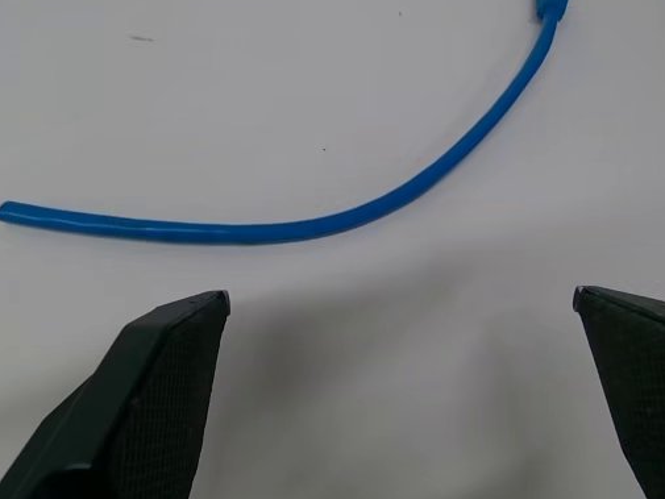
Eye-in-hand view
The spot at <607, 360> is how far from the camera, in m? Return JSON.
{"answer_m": 0.090}
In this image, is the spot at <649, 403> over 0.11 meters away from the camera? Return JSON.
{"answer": false}
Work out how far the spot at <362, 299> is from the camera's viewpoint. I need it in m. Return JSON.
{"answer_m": 0.125}
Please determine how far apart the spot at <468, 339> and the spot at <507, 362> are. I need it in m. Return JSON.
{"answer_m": 0.011}
